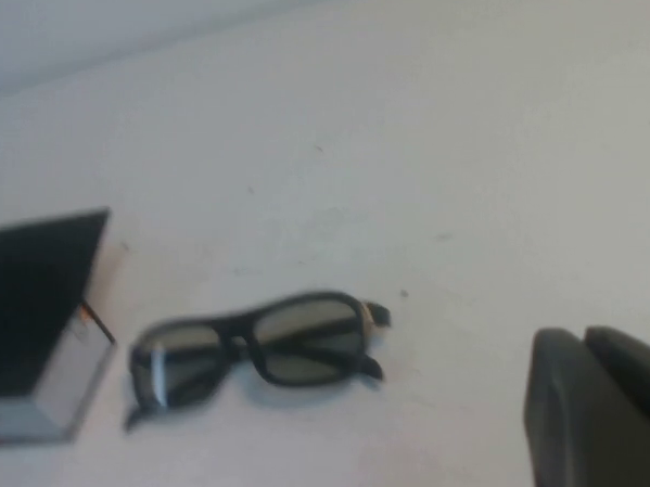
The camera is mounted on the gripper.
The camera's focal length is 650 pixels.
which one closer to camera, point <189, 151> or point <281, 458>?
point <281, 458>

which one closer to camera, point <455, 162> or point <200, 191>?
point <455, 162>

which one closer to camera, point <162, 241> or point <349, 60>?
point <162, 241>

